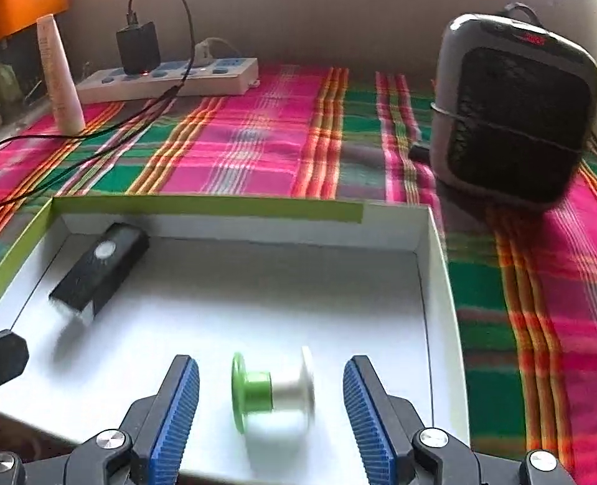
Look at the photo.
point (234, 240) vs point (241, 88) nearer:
Point (234, 240)
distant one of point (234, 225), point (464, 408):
Point (234, 225)
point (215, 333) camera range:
18.3 cm
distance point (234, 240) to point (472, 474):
18.9 cm
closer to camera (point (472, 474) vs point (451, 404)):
Point (472, 474)
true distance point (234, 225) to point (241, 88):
25.3 cm
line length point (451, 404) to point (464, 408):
1.5 cm
